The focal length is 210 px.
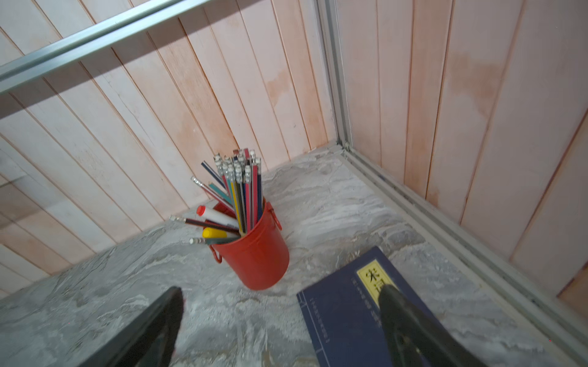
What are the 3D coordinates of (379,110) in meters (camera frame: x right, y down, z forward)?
(0.190, -0.129, 0.401)

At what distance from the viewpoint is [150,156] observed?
504 mm

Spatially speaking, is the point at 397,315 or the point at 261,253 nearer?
the point at 397,315

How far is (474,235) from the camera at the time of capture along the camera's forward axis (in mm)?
302

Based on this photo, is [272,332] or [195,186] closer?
[272,332]

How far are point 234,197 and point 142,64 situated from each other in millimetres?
367

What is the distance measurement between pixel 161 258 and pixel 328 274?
373mm

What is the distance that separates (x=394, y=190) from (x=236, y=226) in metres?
0.306

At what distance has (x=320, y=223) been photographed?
38.4cm

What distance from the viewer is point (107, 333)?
359mm

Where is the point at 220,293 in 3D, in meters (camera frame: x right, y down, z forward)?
(-0.104, 0.176, 0.345)

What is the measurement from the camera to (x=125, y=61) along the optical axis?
410 mm

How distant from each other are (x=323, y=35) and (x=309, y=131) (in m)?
0.204

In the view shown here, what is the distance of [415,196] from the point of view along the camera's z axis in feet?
1.240

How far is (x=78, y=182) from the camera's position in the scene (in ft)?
1.602

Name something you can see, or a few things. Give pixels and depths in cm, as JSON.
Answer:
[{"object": "blue book", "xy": [344, 317], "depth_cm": 24.9}]

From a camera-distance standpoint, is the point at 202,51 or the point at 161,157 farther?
the point at 161,157

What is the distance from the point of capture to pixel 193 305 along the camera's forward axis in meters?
0.345
